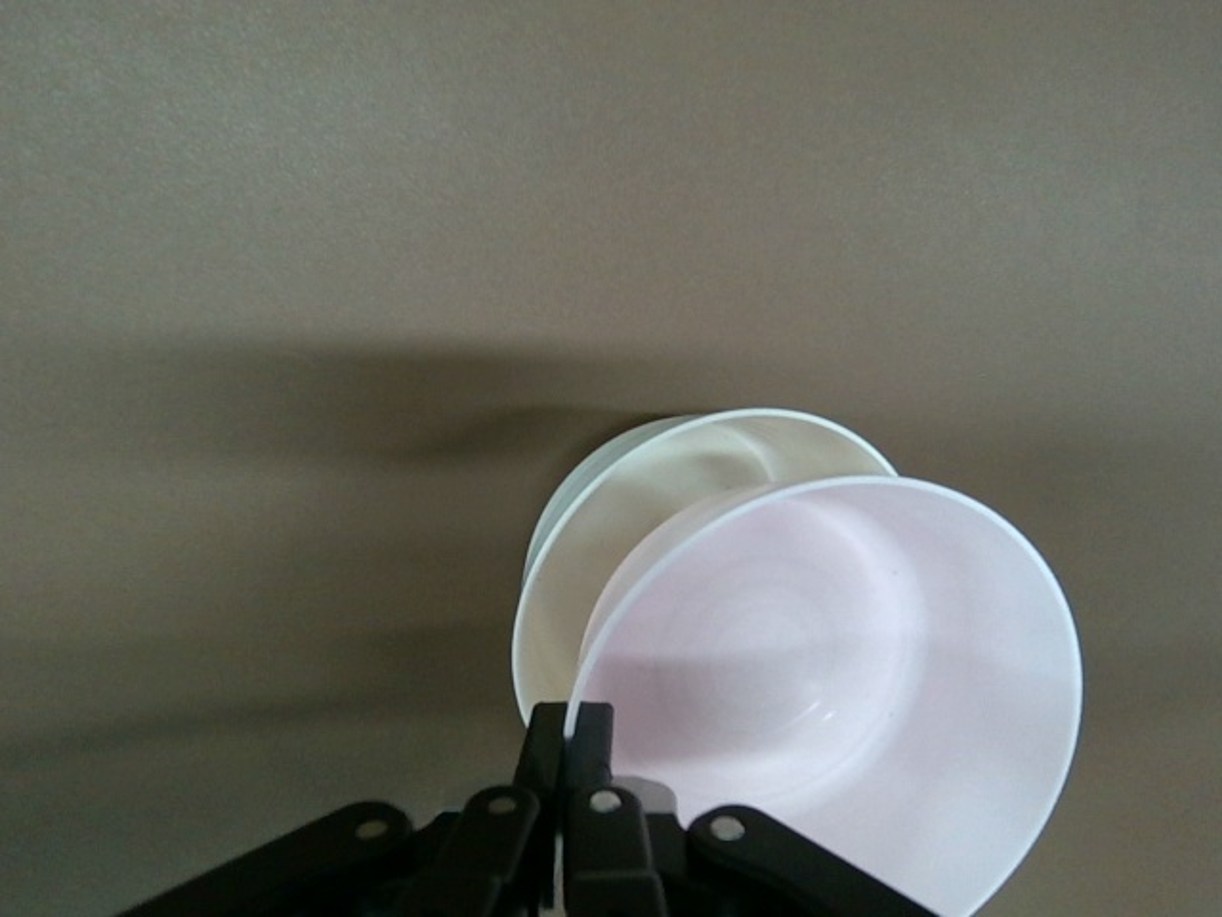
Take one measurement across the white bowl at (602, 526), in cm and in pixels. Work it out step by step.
Real size ≈ 11.0 cm
Edge pixels: (516, 618), (813, 417)
Size in the image = √((813 - 516)² + (618 - 417)²) = 359 px
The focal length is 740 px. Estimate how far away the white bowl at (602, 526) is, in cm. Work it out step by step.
Distance from the camera = focal length · real size / size in the image = 740 · 11.0 / 359 = 22.7 cm
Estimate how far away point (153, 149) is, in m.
0.169
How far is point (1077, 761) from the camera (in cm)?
32.4
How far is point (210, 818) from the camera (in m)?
0.218
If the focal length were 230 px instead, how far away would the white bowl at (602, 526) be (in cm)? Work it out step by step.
Distance from the camera = focal length · real size / size in the image = 230 · 11.0 / 359 = 7.0 cm
